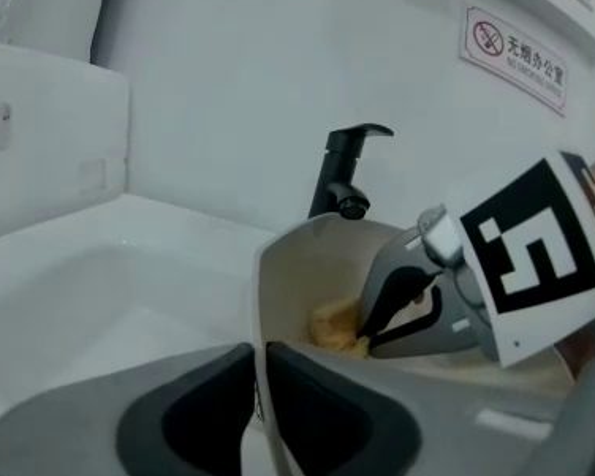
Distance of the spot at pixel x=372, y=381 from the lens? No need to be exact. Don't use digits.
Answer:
Seven centimetres
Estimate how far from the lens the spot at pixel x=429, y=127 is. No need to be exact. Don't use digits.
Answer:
Thirty-four centimetres
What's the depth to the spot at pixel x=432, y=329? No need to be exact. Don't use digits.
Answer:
Sixteen centimetres
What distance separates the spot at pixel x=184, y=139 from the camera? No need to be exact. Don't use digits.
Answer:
Thirty-six centimetres
